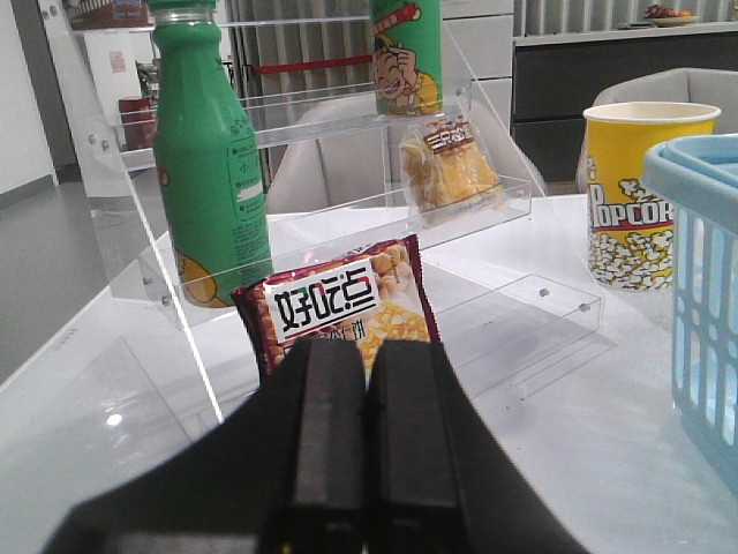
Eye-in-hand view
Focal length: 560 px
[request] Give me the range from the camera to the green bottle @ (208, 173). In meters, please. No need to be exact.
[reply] 0.35
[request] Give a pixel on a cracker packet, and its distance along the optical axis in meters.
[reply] (343, 306), 0.37 m
